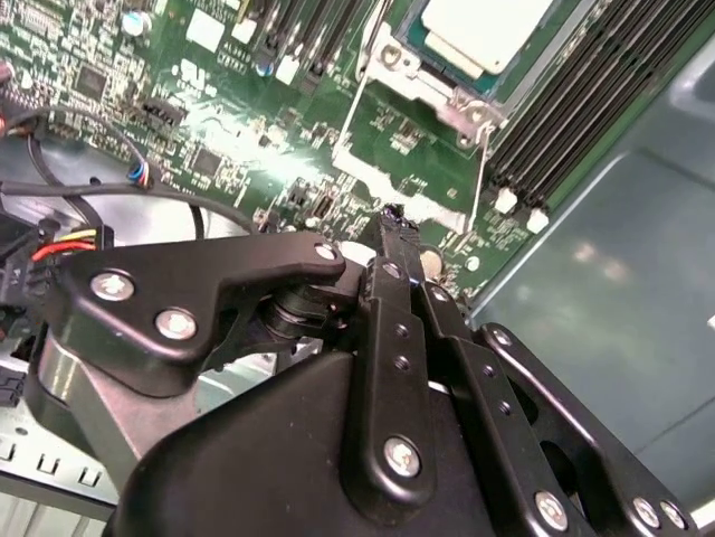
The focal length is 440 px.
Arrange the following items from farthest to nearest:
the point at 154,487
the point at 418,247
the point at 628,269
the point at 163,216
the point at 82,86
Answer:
1. the point at 163,216
2. the point at 82,86
3. the point at 628,269
4. the point at 418,247
5. the point at 154,487

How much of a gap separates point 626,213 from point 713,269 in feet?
0.167

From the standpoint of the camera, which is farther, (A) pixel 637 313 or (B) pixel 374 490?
(A) pixel 637 313

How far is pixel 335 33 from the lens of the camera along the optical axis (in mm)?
184

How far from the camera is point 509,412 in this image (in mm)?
85

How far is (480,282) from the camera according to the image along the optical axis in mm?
252

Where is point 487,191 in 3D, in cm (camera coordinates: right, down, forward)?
(6.1, -3.4, 20.4)

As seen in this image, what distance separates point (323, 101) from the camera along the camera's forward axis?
0.201m

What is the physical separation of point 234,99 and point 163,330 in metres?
0.160

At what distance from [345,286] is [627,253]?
0.129m

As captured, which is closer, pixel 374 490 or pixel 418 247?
pixel 374 490

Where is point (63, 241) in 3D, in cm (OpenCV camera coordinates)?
(-12.4, -1.1, 18.5)

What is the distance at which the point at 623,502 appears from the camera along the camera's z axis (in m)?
0.080

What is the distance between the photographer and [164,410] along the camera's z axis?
0.221 ft

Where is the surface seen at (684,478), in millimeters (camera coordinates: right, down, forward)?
(92, 59, 122)

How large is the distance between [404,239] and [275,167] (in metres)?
0.093

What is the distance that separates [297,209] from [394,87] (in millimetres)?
78

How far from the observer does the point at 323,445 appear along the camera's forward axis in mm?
67

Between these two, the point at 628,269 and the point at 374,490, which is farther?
the point at 628,269

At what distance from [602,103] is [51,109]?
0.807 feet

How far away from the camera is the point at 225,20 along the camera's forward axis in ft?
0.602

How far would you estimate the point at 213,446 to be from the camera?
0.058 meters

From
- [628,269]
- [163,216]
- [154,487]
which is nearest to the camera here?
[154,487]
